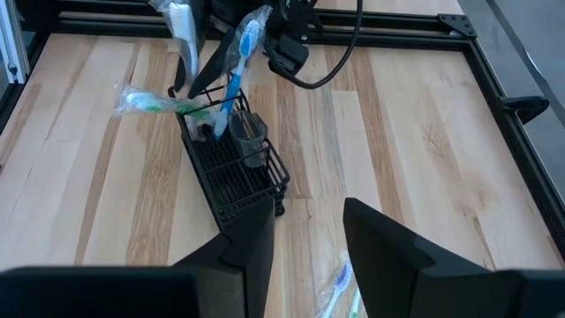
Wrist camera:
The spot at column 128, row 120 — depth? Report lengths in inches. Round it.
Looking through the camera, the spot at column 128, row 120 is about 16 inches away.
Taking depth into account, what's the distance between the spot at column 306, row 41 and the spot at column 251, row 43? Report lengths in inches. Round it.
Measured in 3D, the distance from the spot at column 306, row 41 to the spot at column 251, row 43 is 10 inches.
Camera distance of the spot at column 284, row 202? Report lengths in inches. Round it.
The distance between the camera and the spot at column 284, row 202 comes out to 14 inches.
